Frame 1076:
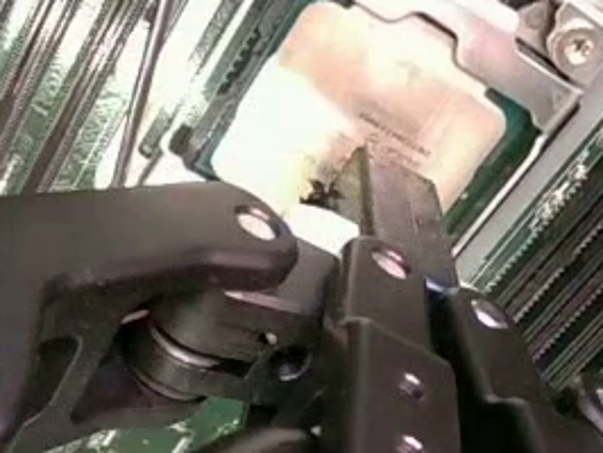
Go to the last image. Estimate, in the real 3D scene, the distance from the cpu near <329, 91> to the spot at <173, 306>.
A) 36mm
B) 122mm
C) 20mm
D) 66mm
D)
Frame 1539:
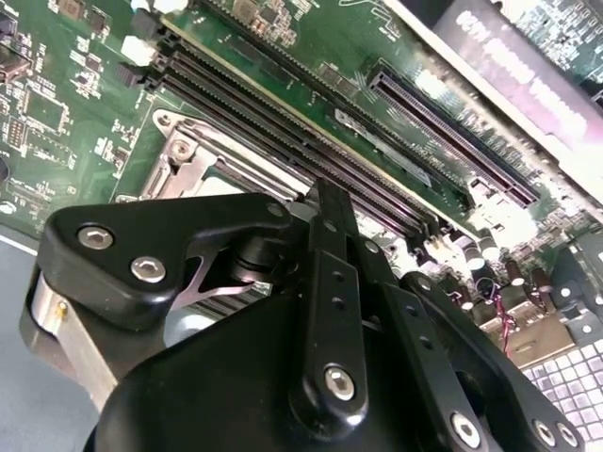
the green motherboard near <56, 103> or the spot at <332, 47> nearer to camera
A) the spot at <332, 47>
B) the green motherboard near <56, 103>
A)
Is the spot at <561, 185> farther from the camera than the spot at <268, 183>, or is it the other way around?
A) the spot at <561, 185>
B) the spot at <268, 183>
B)
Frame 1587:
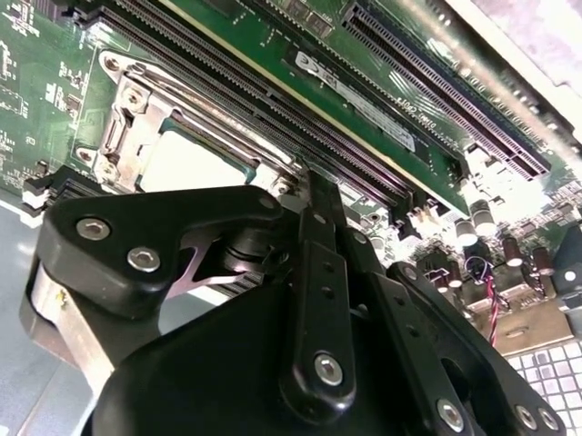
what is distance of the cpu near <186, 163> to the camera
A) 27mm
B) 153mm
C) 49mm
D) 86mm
B)
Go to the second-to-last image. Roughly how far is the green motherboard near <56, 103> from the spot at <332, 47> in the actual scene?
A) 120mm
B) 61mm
A)
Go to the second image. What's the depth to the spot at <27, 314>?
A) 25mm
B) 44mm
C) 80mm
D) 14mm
C)
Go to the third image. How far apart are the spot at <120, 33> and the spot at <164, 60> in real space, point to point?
16mm
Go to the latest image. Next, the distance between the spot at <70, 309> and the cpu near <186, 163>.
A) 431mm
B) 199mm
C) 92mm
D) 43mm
C)
